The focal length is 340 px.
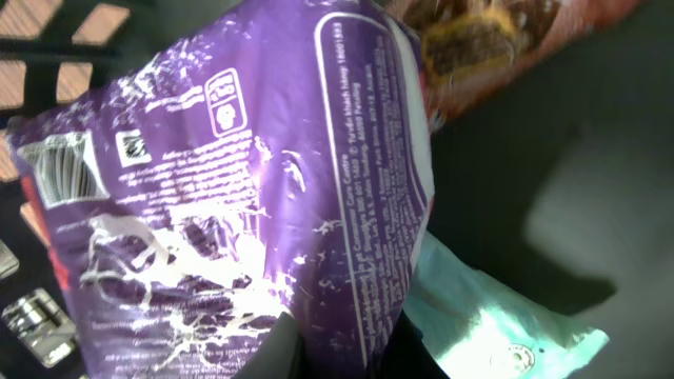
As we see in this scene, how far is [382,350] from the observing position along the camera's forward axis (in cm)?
6.2

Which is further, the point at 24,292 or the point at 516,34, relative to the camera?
the point at 24,292

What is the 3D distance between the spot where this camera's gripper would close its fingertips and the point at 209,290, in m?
0.037

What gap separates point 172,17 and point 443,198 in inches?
5.08

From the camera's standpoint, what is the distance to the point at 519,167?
0.405 feet

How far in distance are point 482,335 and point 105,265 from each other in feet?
0.402

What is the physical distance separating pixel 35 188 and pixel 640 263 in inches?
8.24

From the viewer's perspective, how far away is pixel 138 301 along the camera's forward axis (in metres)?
0.105

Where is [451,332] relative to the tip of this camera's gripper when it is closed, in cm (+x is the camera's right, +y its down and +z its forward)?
(3.9, 1.4, 2.0)

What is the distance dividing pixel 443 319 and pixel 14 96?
0.556ft

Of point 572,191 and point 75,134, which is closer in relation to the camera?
point 75,134

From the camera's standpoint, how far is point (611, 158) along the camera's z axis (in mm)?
114

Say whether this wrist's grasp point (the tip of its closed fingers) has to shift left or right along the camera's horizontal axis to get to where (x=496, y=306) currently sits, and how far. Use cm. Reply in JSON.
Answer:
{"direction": "right", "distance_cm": 5.3}

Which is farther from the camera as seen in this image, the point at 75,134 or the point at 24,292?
the point at 24,292

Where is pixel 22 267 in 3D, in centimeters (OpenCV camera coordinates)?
(-11.6, 2.8, 12.4)

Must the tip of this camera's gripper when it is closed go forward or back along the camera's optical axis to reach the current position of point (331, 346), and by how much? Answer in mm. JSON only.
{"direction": "back", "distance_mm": 30}

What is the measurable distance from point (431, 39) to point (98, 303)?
5.23 inches

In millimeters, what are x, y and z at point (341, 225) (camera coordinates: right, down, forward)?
(0, 6, 60)

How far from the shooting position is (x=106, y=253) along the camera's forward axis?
0.340ft

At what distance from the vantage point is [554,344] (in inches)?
4.29

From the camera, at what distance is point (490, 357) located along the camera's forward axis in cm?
11.4

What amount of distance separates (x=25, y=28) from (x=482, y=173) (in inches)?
6.25

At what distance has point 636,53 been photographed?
103mm

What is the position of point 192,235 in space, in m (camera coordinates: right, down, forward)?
(-0.041, 0.013, 0.096)

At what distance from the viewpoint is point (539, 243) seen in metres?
0.131
